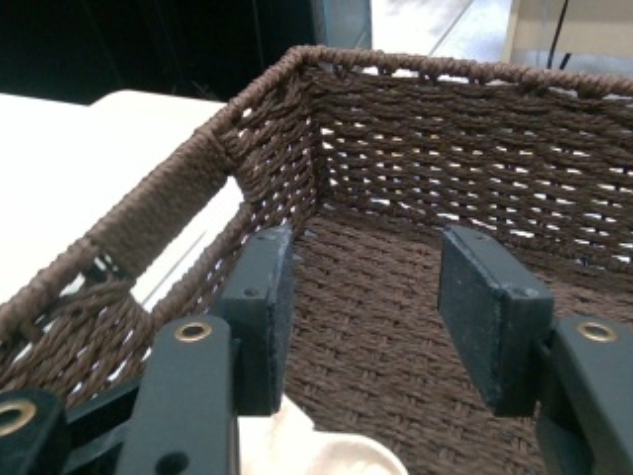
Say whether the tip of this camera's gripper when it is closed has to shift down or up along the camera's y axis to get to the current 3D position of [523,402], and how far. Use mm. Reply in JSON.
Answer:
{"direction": "down", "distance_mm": 21}

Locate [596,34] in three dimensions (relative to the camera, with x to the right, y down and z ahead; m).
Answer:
(0.784, -0.568, 1.165)

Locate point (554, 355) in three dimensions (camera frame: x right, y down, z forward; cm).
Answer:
(3.9, 1.9, 6.8)

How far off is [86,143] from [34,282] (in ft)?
0.877

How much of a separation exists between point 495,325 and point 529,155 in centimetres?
19.1

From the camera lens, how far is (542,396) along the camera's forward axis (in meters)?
0.072

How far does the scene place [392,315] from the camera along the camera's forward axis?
0.822 feet

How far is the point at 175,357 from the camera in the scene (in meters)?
0.065

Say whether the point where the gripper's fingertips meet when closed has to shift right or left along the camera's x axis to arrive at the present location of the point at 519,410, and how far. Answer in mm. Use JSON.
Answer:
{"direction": "right", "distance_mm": 24}

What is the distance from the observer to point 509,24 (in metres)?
1.258

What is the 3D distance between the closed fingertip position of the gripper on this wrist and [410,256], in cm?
17.5

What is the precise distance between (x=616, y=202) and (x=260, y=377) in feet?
0.771

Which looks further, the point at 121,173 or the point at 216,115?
the point at 121,173

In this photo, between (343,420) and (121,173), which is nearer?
(343,420)

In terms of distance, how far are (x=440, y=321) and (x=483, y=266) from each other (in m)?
0.171

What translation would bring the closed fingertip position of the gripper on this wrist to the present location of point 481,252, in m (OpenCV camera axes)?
(0.021, -0.005, -0.025)

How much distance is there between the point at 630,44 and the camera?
1143 millimetres

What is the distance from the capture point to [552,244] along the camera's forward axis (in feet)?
0.869

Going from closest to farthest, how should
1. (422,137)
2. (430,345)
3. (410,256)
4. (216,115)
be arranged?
(216,115), (430,345), (422,137), (410,256)

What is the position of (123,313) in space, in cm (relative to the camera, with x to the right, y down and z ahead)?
(-7.6, 3.0, 17.2)

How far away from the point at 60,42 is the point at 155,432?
4.732ft

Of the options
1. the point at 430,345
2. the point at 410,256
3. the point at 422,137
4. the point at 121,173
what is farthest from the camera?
the point at 121,173

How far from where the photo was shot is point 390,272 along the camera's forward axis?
273mm

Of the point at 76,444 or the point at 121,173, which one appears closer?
the point at 76,444

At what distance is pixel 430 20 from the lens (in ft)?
7.668

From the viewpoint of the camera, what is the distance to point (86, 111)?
346 millimetres

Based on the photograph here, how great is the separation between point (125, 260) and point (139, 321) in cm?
2.8
